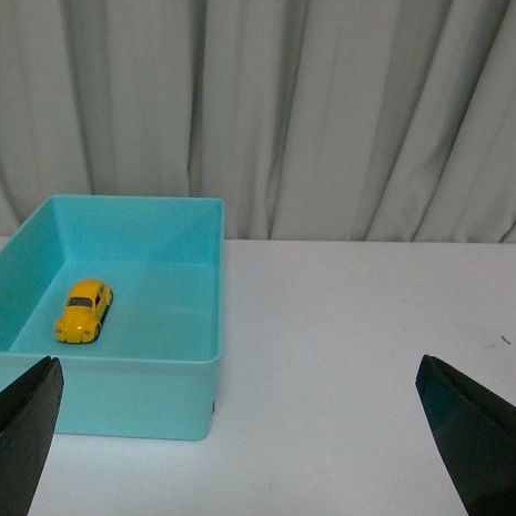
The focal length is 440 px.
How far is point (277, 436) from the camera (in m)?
0.390
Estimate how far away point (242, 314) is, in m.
0.546
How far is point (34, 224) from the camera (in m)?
0.542
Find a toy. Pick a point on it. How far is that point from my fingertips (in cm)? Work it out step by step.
Where the fingertips would meet: pixel (231, 360), depth ≈ 10.2 cm
Toy: pixel (90, 296), depth ≈ 48.7 cm
Ahead = object depth - fingertip depth = 48.7 - 10.2 = 38.5 cm
Right of the fingertips ≈ -12.1 cm
Down from the fingertips ≈ 1.1 cm
Straight-line distance = √(ahead² + right² + down²) = √(38.5² + (-12.1)² + 1.1²) = 40.4 cm
